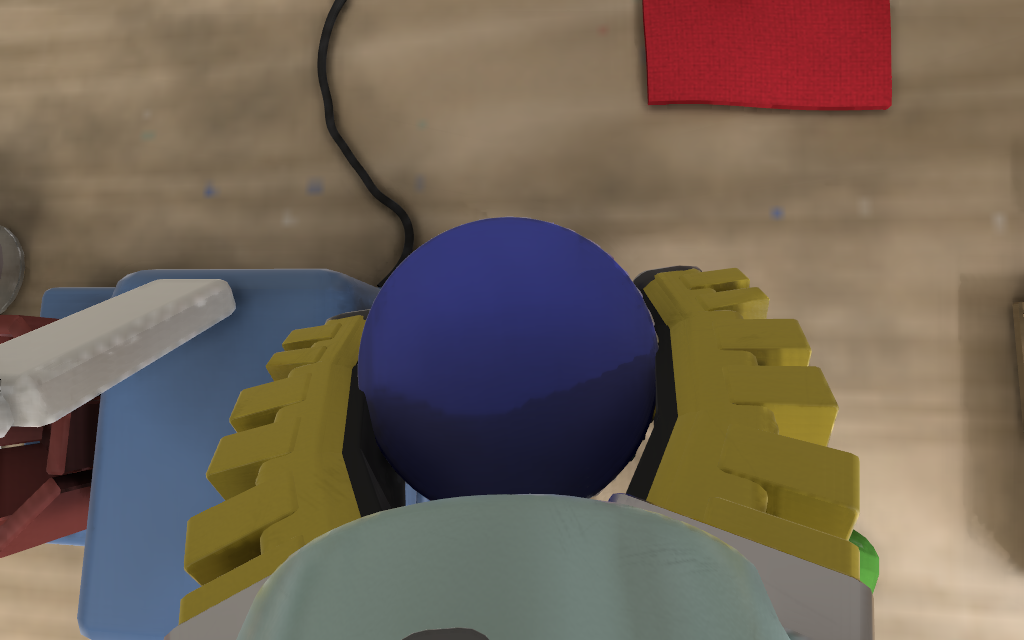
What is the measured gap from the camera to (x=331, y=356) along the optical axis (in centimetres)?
10.2

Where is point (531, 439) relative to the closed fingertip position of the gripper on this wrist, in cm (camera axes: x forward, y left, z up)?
(-2.9, -0.3, -1.3)

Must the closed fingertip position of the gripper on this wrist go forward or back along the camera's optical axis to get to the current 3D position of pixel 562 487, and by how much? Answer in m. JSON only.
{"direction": "back", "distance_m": 0.030}

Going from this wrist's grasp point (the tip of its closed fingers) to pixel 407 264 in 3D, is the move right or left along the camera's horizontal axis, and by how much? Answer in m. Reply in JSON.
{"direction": "left", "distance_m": 0.023}

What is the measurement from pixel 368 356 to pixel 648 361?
0.183 feet

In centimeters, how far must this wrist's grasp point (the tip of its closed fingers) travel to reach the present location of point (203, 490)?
13.8

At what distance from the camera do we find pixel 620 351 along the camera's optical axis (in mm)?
90

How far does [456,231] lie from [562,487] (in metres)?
0.06

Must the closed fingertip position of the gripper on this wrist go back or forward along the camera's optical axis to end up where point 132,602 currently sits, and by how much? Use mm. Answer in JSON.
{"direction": "forward", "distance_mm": 53}

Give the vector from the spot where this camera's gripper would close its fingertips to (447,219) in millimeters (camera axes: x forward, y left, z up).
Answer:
(201, 45, 79)

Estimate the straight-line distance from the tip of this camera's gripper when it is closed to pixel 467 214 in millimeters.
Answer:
218

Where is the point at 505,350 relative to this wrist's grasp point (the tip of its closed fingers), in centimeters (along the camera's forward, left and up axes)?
(-2.6, 0.2, 0.4)

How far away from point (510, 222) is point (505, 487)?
0.05m

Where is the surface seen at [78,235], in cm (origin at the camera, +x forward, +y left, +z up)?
(35.1, 32.9, 6.4)

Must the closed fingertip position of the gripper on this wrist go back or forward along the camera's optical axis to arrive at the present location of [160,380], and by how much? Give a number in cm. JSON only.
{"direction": "forward", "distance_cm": 6.0}

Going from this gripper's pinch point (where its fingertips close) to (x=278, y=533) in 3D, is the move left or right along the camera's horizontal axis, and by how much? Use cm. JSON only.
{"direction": "left", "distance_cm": 3.4}

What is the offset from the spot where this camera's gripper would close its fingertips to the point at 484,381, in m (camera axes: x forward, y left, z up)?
(-0.026, 0.006, -0.002)

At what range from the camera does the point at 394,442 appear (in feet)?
0.30

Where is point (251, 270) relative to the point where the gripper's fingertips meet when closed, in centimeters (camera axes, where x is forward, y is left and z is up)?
(6.8, 10.6, 3.0)

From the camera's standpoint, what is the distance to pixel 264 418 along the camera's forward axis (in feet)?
0.30
